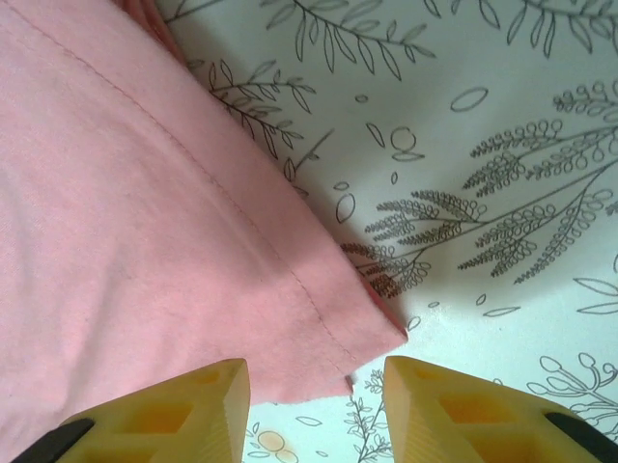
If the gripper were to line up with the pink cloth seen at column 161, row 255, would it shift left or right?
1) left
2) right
1) left
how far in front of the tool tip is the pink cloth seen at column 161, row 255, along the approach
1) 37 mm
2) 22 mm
1) 37 mm
